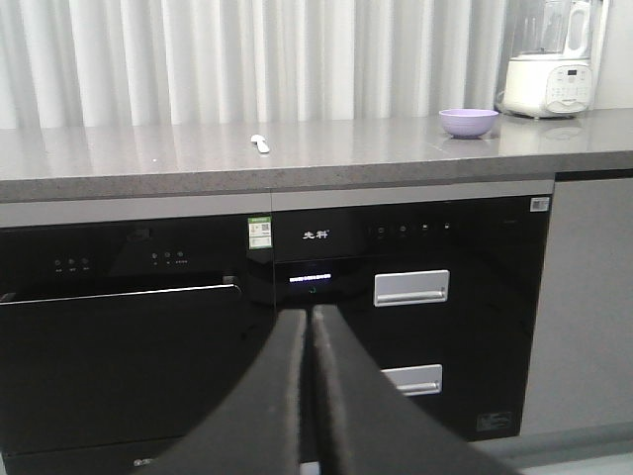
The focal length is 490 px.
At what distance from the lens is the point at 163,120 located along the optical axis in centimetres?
151.0

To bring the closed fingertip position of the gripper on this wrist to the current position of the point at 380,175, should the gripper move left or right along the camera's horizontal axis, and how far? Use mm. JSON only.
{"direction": "right", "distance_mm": 142}

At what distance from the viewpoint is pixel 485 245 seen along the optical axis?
103.2 centimetres

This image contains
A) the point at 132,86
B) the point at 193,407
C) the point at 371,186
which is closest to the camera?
the point at 371,186

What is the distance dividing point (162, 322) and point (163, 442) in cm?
29.6

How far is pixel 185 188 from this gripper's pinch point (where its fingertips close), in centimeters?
81.2

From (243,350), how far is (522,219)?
64.3 cm

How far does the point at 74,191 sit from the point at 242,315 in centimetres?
39.5

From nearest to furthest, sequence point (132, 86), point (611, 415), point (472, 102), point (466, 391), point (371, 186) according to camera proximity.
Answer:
point (371, 186), point (466, 391), point (611, 415), point (132, 86), point (472, 102)

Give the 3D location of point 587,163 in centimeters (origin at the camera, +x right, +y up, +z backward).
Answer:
(56.4, 10.4, -99.0)

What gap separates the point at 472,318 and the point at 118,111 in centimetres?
116.4

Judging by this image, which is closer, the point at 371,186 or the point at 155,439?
the point at 371,186

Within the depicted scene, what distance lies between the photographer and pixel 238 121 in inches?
60.44

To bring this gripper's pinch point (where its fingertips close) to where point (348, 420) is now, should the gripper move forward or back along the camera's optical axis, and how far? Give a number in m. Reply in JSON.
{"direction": "back", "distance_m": 0.048}

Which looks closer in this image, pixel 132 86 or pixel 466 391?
pixel 466 391

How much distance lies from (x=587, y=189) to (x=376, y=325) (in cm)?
52.1

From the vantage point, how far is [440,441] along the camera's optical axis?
0.067m

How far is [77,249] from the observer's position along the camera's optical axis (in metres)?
0.910

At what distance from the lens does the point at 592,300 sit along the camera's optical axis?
1.112m

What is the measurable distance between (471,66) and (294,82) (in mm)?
572

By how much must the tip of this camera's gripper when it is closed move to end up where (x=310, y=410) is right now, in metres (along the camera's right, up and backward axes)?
(0.001, -0.020, -0.006)

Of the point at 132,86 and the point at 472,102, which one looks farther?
the point at 472,102

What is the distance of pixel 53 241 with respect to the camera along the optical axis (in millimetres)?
898

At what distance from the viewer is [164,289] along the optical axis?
953 millimetres

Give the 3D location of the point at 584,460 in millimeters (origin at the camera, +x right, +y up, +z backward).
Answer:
(721, -637, -1273)

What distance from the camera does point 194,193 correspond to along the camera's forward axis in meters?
0.908

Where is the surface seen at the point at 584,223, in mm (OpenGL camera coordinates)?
(588, -16, -1043)
